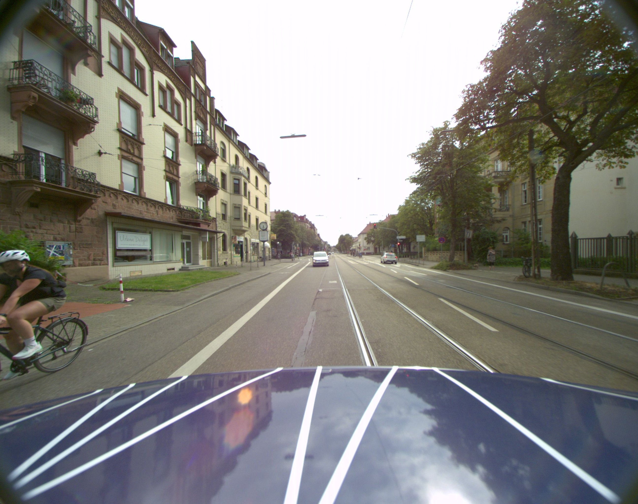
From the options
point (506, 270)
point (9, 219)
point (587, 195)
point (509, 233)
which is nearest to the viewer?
point (9, 219)

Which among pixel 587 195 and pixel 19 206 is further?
pixel 587 195

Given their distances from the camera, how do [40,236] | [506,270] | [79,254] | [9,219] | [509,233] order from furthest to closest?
[509,233], [506,270], [79,254], [40,236], [9,219]

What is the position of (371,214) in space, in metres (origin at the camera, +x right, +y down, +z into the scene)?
(9.83, -7.65, 43.17)

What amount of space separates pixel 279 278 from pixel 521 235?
2453 cm

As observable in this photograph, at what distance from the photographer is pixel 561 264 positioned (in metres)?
9.53

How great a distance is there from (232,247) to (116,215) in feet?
49.4

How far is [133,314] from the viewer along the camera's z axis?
634cm

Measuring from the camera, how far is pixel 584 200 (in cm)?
1983

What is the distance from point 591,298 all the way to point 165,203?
23074mm

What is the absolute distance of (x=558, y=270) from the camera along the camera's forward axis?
9604 millimetres

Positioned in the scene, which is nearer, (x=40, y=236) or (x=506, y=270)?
(x=40, y=236)

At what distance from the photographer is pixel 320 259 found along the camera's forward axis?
24.6 m

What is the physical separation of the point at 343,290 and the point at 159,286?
822 cm

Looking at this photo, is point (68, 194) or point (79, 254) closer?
point (68, 194)

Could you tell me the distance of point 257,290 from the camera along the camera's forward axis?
1038 centimetres

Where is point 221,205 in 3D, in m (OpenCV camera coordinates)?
(-10.83, -5.42, 24.58)

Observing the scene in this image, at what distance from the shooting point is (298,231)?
207 ft

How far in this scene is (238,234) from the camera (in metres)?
28.1

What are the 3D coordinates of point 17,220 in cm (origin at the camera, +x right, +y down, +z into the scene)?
(-1168, -131, 863)

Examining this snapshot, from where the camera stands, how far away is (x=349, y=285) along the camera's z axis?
11.5 metres

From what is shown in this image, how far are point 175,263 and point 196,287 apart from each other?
8768mm

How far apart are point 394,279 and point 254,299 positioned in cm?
868
